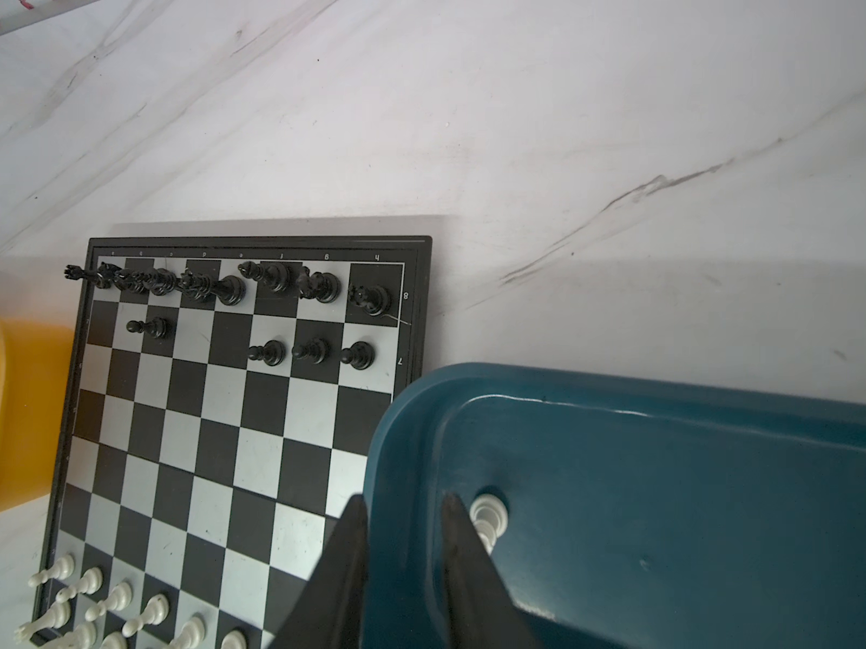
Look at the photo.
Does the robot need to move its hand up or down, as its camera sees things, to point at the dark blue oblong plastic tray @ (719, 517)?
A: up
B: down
B
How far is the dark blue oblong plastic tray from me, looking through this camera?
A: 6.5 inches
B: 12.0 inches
A
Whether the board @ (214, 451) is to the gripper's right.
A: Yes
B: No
B
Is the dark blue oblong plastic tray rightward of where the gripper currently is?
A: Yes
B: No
A
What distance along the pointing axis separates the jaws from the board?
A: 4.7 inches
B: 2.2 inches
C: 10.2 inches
A
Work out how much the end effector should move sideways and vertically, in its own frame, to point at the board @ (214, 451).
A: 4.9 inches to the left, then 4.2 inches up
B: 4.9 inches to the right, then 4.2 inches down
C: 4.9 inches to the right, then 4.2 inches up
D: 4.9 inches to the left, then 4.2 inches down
D
